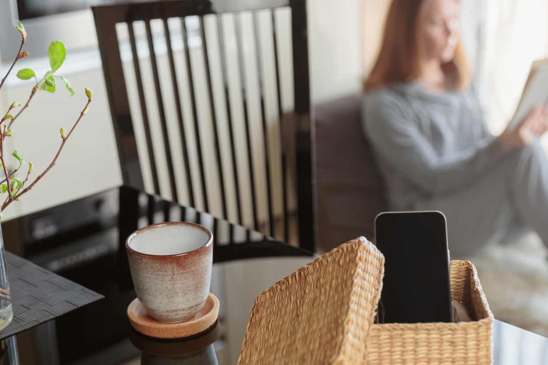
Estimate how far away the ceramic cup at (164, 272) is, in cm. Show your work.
Edge pixels: (169, 222), (169, 323)
Physical size parallel to the image plane: about 10.5 cm
Size in the image = 323 - 222 = 101 px
Focal length: about 800 px
Distance = focal length * physical size / size in the image = 800 * 10.5 / 101 = 83.2 cm
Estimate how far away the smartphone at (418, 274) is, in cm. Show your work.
Edge pixels: (411, 212), (415, 323)
Physical size parallel to the image plane: about 9.7 cm
Size in the image = sqrt((415 - 411)^2 + (323 - 212)^2) = 111 px
Distance = focal length * physical size / size in the image = 800 * 9.7 / 111 = 69.9 cm
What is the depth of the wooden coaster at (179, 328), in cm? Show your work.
Edge pixels: (128, 318), (219, 312)
Physical size parallel to the image plane: about 9.6 cm
Size in the image = sqrt((219 - 128)^2 + (318 - 312)^2) = 91 px
Distance = focal length * physical size / size in the image = 800 * 9.6 / 91 = 84.4 cm
